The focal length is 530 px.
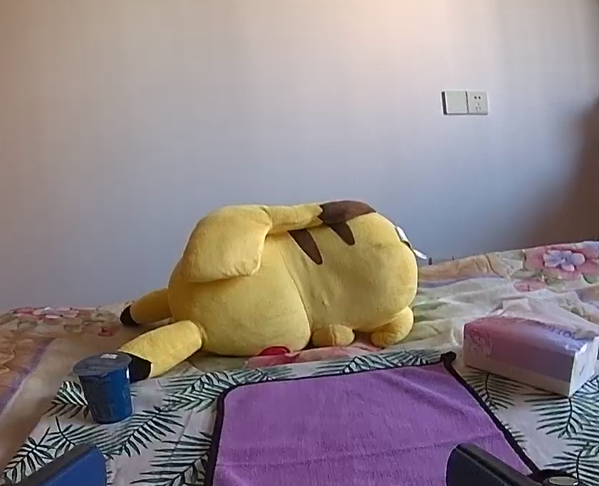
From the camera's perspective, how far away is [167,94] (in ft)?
5.567

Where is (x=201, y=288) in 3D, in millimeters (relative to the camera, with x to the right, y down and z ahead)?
(-137, 63, 737)

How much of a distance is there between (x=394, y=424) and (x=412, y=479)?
9.5cm

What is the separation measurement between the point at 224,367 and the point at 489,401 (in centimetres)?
35.8

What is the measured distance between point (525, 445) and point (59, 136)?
67.86 inches

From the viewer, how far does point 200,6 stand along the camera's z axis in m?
1.652

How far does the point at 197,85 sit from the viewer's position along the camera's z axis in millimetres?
1700

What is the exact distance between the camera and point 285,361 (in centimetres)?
72.1

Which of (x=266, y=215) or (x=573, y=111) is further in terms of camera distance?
(x=573, y=111)

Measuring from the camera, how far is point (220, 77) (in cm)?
170.2

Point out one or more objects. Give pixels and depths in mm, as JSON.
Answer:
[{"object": "bed", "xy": [596, 289], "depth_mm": 925}, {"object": "yellow plush toy", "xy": [297, 282], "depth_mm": 777}, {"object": "tissue pack", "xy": [532, 353], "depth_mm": 550}, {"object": "blue cup", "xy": [106, 388], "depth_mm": 534}, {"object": "towel", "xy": [347, 438], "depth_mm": 475}]

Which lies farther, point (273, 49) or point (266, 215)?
point (273, 49)

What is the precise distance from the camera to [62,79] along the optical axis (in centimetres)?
165.3

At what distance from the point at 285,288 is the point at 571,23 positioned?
171.5cm

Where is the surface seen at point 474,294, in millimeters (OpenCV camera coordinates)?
(330, 91, 964)

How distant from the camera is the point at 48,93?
165.6 cm

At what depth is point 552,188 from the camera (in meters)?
1.830
